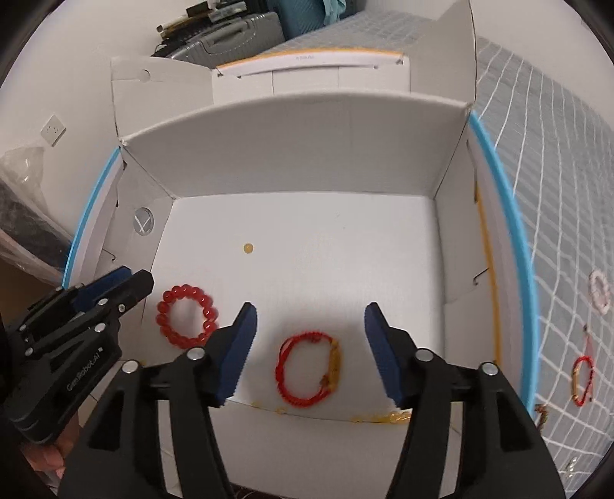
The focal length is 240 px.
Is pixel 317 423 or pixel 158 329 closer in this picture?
pixel 317 423

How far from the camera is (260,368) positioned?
0.185 metres

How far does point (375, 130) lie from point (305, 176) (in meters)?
0.087

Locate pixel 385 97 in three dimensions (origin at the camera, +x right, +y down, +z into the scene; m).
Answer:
(0.050, -0.107, 0.135)

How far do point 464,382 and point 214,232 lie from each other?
25.6 centimetres

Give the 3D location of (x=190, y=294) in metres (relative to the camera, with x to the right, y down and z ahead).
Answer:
(-0.125, 0.046, 0.215)

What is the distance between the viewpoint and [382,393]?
16.4cm

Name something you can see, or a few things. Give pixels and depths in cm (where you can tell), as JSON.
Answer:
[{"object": "grey grid-patterned bed cover", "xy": [557, 192]}, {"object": "small yellow bead", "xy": [248, 248], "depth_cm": 23.3}, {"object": "yellow chain", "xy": [395, 417]}, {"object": "pale pink bracelet", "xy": [599, 294]}]

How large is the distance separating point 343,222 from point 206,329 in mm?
170

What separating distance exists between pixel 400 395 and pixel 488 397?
1.17 inches

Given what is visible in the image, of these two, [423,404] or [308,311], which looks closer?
[423,404]

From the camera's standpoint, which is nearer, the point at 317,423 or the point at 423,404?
the point at 423,404

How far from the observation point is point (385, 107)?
5.61 inches

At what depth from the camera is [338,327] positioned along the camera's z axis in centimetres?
19.2

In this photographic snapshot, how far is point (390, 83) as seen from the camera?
0.294 metres

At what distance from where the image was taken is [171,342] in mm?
200

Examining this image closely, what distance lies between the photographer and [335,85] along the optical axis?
0.311m

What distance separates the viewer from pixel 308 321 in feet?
0.648
